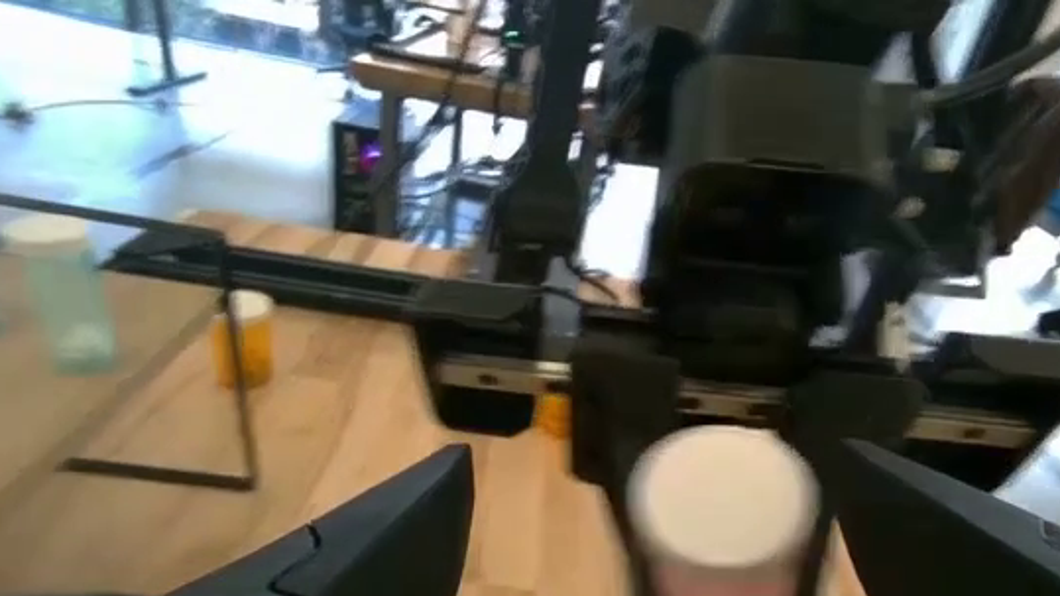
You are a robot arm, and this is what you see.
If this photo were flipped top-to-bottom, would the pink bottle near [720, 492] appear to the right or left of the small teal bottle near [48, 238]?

Right.

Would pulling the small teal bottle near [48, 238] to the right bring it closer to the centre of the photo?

Yes.

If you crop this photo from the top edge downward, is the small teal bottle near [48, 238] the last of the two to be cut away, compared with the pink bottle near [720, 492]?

No.

